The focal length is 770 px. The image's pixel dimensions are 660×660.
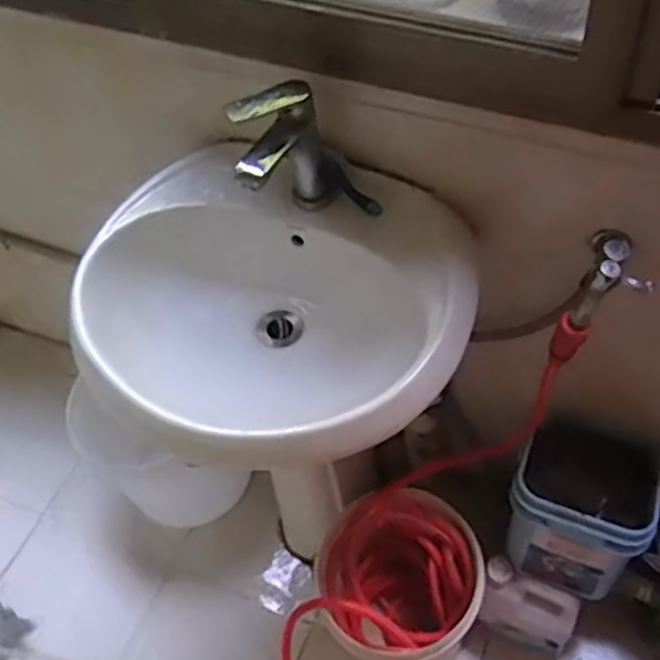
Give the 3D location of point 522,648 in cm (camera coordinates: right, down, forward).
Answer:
(31.7, 52.1, 125.3)

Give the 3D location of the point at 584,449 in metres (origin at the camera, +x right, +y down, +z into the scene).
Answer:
(0.376, 0.176, 1.113)

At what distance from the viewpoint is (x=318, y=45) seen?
0.831 meters

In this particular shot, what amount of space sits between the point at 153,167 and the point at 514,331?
581 mm

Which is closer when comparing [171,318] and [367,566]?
[171,318]

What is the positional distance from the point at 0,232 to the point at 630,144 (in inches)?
45.43

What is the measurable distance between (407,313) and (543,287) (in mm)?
198

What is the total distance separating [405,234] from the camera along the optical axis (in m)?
0.917

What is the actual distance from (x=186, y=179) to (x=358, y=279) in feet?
0.827

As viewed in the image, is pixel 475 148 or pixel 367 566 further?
pixel 367 566

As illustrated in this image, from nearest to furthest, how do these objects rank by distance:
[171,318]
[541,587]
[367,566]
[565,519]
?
[171,318], [565,519], [541,587], [367,566]

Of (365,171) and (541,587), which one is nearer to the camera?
(365,171)

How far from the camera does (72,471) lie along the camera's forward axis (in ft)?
5.182

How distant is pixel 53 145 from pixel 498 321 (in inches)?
28.60

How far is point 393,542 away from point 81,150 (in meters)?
0.795

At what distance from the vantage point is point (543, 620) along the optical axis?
116.4cm

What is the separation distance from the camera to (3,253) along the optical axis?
1491 millimetres

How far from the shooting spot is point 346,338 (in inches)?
38.41

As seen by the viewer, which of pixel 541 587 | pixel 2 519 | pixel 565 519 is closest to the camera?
pixel 565 519

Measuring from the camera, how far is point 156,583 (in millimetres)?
1434

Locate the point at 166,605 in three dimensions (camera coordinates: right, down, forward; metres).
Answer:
(-0.288, 0.489, 1.413)

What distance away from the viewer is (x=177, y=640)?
4.477 ft

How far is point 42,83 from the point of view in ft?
3.672
